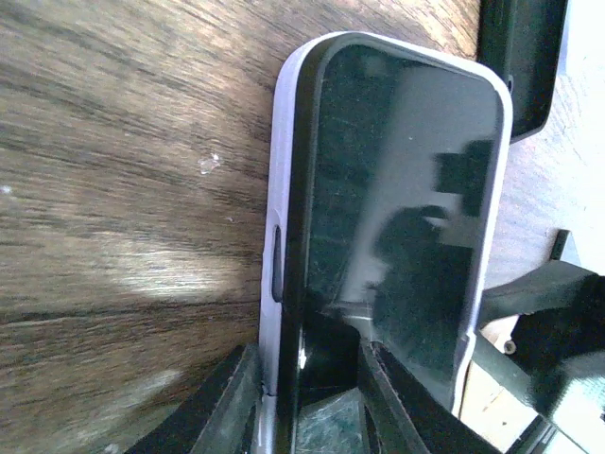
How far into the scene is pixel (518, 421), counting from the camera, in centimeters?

39.1 cm

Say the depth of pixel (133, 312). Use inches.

2.9 in

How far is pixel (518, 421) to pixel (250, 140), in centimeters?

45.0 cm

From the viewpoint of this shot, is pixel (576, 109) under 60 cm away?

Yes

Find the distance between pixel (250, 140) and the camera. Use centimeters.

8.4 cm

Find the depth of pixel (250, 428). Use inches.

3.4 in

